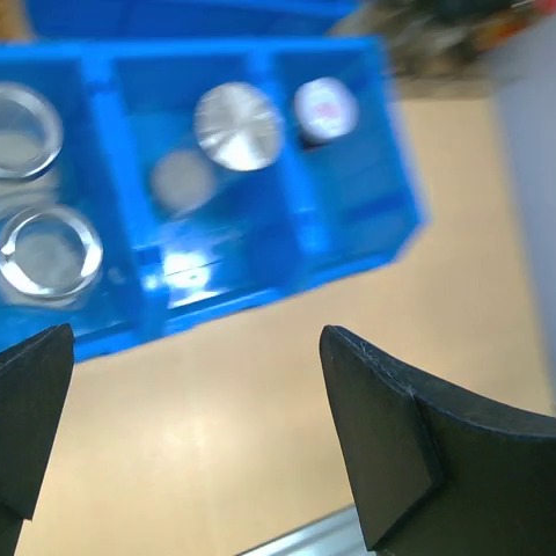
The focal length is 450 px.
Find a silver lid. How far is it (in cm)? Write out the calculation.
Location: (238, 121)
Edge pixels: (238, 82), (238, 170)
Apparent span = 170 − 82 = 88 px
Actual span ≈ 7.0 cm
Depth = focal length × actual span ÷ apparent span = 450 × 7.0 ÷ 88 = 35.8 cm
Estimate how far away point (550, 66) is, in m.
0.66
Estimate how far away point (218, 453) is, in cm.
46.6
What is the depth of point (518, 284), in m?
0.71
